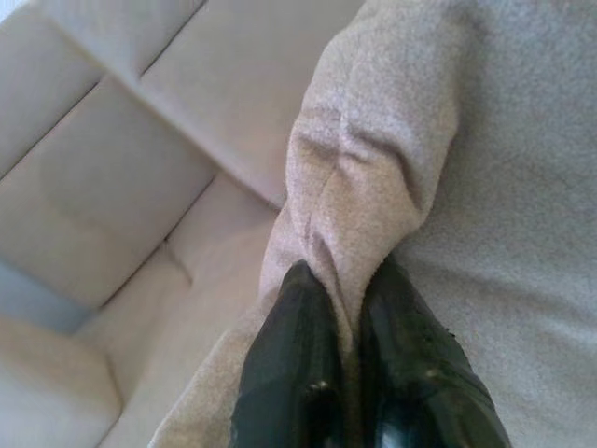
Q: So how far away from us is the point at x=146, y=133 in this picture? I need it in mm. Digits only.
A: 991
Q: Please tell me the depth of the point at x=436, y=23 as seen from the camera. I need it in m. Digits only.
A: 0.073
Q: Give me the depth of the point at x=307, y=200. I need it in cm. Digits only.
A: 8.5
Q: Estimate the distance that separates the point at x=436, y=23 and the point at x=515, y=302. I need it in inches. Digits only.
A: 2.7
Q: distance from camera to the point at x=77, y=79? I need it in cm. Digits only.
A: 91.8
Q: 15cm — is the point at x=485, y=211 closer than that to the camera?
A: Yes.
